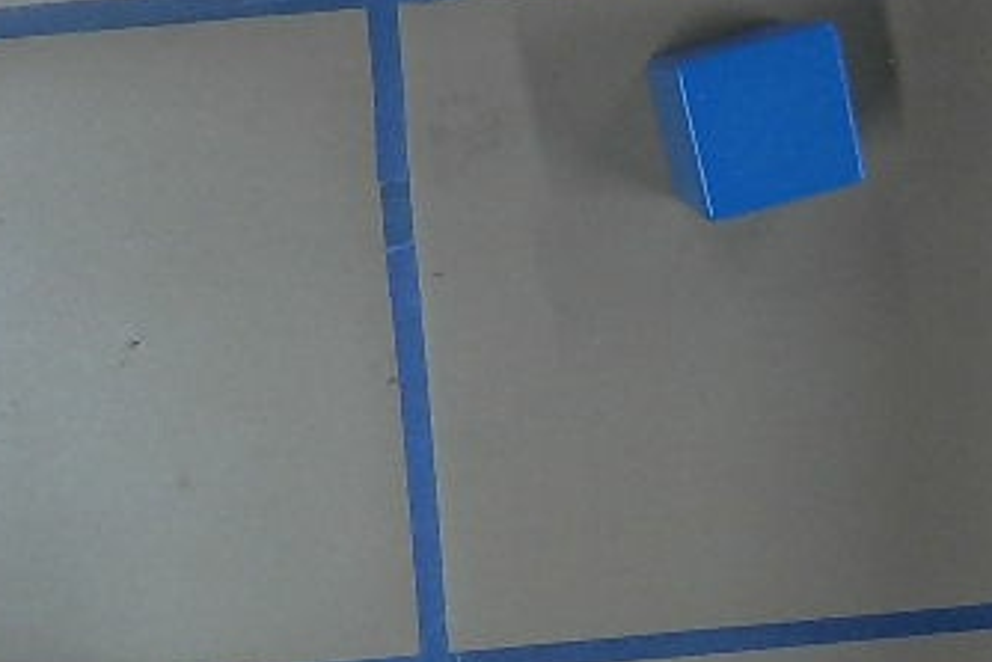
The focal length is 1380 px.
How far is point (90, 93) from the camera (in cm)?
45.0
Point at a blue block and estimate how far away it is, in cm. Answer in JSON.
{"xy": [752, 108], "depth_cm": 40.7}
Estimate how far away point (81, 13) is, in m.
0.44
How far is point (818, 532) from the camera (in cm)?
49.4
